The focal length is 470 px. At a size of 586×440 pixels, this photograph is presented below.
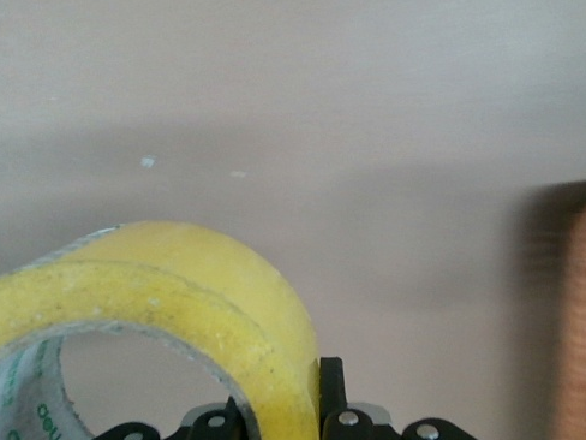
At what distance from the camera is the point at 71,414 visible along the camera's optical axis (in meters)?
0.165

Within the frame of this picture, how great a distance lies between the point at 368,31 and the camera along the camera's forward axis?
31.2 cm

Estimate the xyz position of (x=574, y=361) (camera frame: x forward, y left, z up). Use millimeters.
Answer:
(318, -201, -101)

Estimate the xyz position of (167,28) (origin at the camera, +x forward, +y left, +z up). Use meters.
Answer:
(0.311, 0.083, 0.127)

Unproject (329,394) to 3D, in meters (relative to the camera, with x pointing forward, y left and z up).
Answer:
(0.132, -0.010, -0.049)

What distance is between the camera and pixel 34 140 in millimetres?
329

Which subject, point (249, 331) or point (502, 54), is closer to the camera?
point (249, 331)

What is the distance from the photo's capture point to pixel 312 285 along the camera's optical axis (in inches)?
14.19

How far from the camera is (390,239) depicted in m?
0.351

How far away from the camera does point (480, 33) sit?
312 mm

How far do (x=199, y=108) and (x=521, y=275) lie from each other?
0.276 metres

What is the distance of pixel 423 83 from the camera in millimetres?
321

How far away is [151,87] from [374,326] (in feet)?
0.798

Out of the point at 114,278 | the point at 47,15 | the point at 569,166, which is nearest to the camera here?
the point at 114,278

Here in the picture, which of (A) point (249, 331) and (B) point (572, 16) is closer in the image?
(A) point (249, 331)

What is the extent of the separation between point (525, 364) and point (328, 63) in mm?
293

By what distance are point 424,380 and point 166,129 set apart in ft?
0.934

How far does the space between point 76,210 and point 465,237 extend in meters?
0.289

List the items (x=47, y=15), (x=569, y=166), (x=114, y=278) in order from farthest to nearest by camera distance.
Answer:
1. (x=569, y=166)
2. (x=47, y=15)
3. (x=114, y=278)

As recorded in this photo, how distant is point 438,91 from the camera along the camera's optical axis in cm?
32.2

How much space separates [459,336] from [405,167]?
148 mm

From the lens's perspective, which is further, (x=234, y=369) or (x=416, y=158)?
(x=416, y=158)

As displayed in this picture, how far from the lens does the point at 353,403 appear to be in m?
0.386
